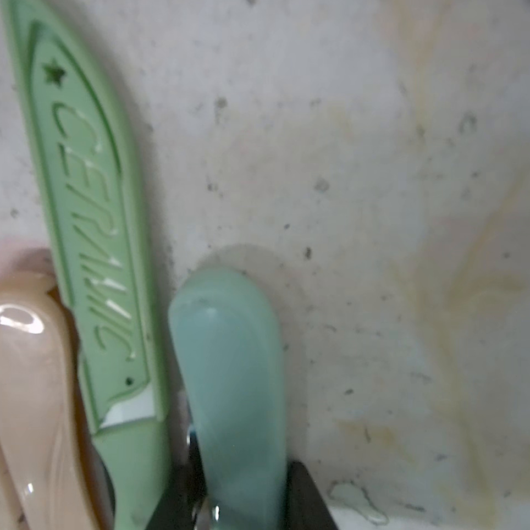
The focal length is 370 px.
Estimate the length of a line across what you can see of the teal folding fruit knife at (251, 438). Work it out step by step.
True size ≈ 2.0 cm
Edges: (198, 446), (286, 433)
Size in the image = √((286 - 198)² + (446 - 433)²) = 89 px
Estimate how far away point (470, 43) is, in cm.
6.0
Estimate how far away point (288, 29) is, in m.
0.063
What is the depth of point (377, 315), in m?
0.078
